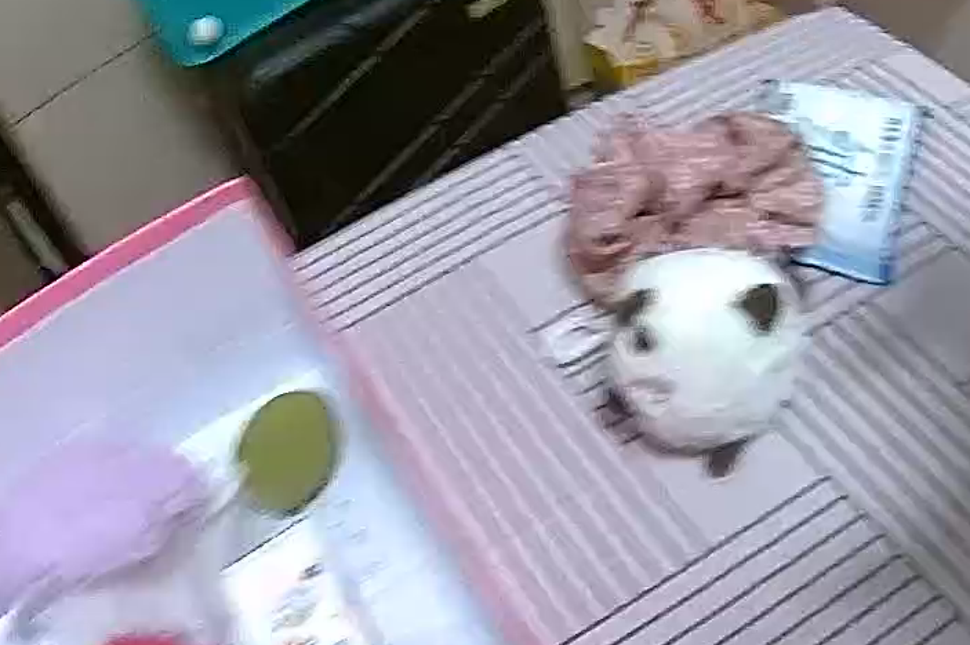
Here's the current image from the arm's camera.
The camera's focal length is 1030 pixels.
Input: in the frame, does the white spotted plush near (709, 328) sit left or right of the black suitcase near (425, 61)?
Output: Right
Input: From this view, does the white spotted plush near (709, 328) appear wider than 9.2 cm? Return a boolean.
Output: False
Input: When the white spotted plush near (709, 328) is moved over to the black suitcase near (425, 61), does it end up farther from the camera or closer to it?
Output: Farther
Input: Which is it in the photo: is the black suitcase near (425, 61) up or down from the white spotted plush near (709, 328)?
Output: Up
